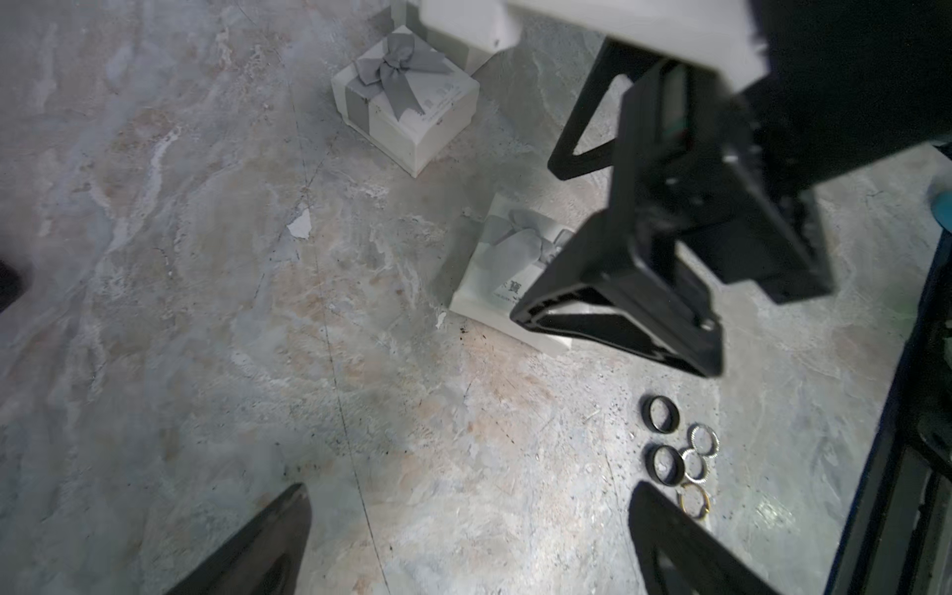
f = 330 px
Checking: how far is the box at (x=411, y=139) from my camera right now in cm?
~22.0 cm
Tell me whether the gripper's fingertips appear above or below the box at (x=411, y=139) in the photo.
below
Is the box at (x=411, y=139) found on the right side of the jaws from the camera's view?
no
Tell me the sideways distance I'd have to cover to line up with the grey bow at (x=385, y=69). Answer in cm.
left: 5.8 cm
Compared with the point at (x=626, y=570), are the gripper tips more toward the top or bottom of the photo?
top
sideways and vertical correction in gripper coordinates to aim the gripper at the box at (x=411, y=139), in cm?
left: 3.8 cm / up: 7.9 cm
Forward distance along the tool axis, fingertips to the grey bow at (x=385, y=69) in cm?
~21.0 cm
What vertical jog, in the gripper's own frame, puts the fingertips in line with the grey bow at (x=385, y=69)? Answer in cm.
up: 11.9 cm
